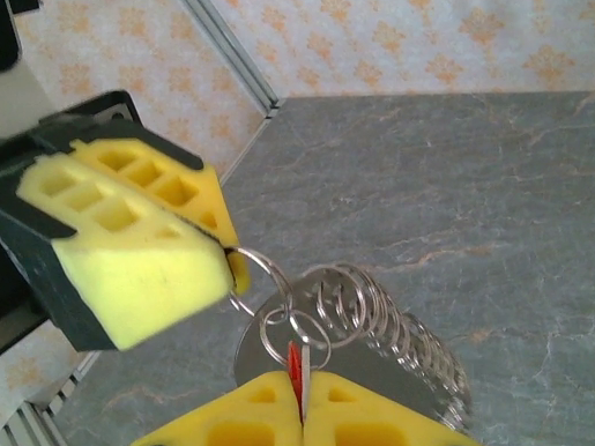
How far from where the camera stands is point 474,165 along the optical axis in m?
0.563

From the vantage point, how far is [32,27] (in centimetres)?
67.8

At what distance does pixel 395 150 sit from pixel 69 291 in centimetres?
59.0

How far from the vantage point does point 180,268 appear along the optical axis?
0.111m

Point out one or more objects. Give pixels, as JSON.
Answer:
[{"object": "keyring", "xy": [395, 318]}, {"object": "key", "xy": [298, 371]}]

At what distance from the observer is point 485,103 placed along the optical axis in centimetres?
62.0

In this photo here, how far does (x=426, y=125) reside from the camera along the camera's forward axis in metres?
0.655

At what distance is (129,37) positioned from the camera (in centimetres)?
77.6

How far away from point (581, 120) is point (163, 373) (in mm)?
627

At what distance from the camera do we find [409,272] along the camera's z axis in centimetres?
51.9

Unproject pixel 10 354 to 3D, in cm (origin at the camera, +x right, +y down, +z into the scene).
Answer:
(-46.8, 21.4, 74.0)

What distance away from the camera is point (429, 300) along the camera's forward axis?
0.484 metres

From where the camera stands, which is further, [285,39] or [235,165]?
[235,165]

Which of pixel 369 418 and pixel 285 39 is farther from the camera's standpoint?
pixel 285 39

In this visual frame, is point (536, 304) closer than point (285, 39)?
Yes

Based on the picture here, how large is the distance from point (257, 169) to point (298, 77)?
0.206 meters

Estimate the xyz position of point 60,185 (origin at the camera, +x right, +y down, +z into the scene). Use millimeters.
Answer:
(-65, -10, 125)
